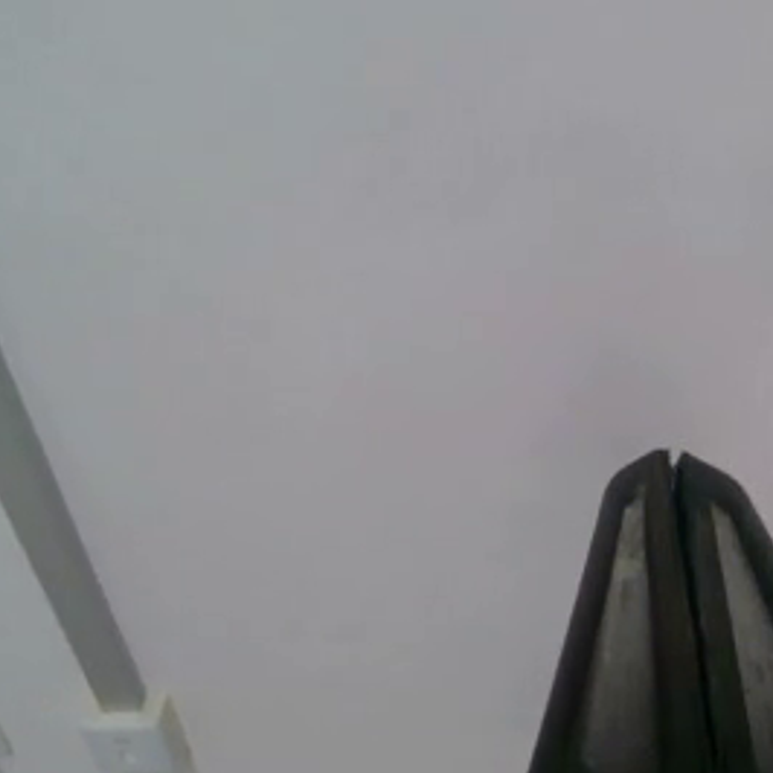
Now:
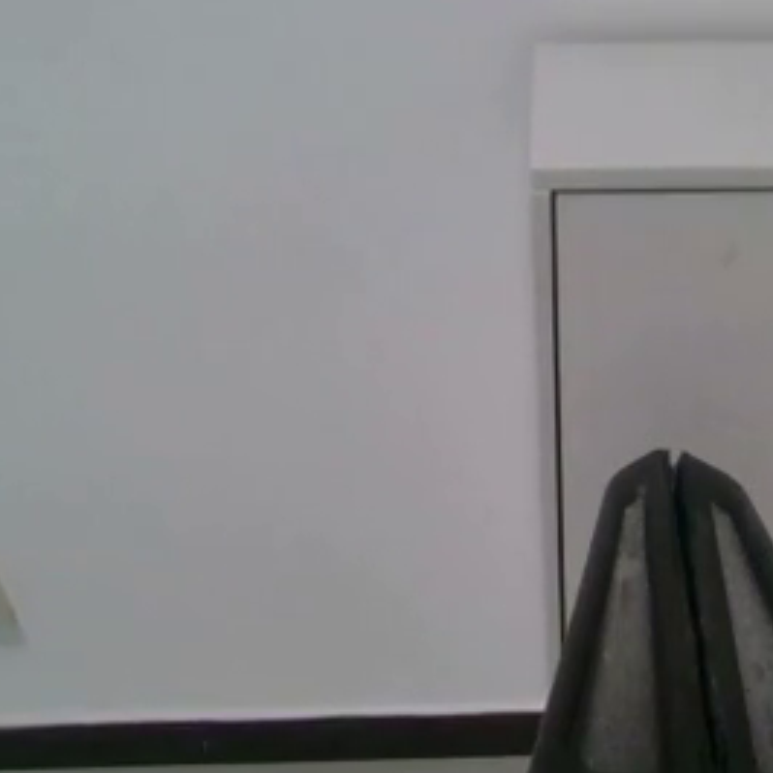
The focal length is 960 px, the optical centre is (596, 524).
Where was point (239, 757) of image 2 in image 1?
out of view
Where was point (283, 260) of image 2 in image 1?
[533, 404]
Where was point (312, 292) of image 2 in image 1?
[559, 435]
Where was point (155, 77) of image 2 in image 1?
[420, 223]
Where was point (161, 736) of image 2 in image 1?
out of view
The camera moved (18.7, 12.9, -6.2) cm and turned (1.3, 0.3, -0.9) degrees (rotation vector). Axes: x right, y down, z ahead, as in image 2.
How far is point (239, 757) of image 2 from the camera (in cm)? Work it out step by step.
Same point in image 1: out of view, so can't triangulate
Depth ≈ 102.4 cm
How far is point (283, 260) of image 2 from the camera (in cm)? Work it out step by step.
Same point in image 1: (533, 404)
Lens distortion: small
With the camera's turn undone = (533, 404) rotated by (-1.3, -0.3, 0.9) degrees = (530, 425)
Disparity in x = 530 - 283 = 247 px
Pixels from centre = 530 - 596 = -66 px
Depth = (focal length · move right - pixels from centre · move ahead) / disparity = (960 · 18.7 - (-66) · (-6.2)) / 247 = (17952 - 409.2) / 247 = 17542.8 / 247 = 71.0 cm
